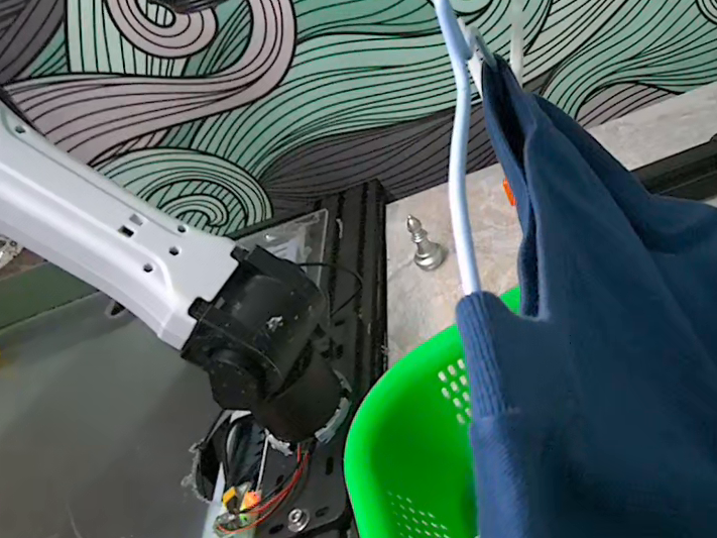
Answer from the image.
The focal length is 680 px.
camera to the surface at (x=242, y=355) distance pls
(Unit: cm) 51.4
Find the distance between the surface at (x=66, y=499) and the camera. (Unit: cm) 69.1
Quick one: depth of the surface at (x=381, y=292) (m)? 0.710
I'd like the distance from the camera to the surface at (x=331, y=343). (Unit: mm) 661
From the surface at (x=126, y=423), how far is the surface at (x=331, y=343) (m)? 0.196
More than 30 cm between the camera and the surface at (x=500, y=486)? No
